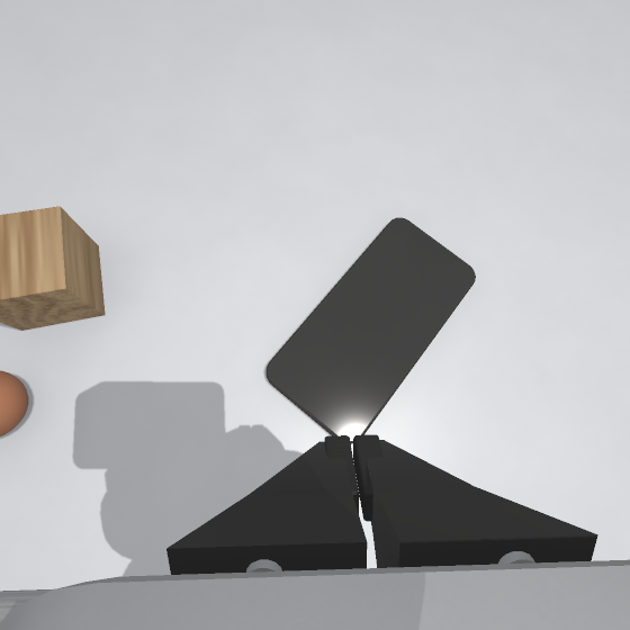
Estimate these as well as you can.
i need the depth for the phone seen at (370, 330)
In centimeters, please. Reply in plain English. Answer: The phone seen at (370, 330) has a depth from the camera of 26.6 centimeters.
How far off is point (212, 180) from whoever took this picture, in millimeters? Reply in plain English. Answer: In camera coordinates, point (212, 180) has a depth of 298 millimeters.
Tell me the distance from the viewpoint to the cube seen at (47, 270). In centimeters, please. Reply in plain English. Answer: The z-distance from the camera to the cube seen at (47, 270) is 21.5 centimeters.
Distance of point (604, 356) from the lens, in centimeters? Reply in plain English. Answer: Along the camera's viewing axis, point (604, 356) is 28.4 centimeters out.
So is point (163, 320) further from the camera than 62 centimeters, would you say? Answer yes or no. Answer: no
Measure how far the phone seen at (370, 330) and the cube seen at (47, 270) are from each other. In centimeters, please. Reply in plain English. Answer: The phone seen at (370, 330) and the cube seen at (47, 270) are 19.3 centimeters apart.
